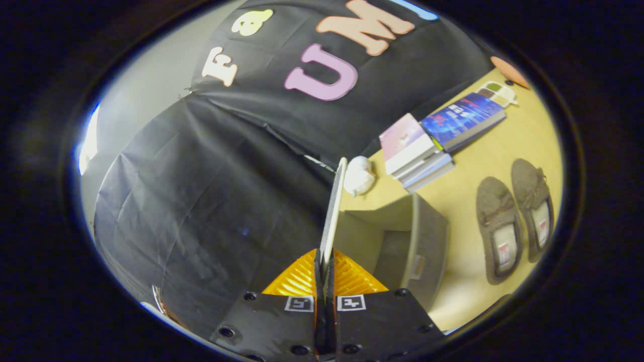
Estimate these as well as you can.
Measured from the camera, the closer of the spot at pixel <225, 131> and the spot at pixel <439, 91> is the spot at pixel <439, 91>.
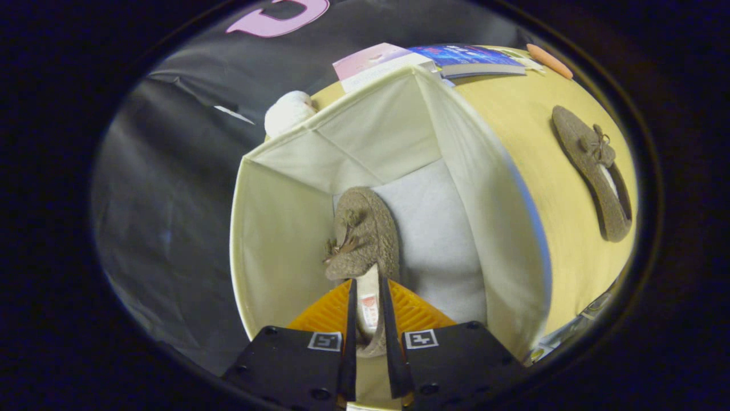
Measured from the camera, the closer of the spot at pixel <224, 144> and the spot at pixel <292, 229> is the spot at pixel <292, 229>.
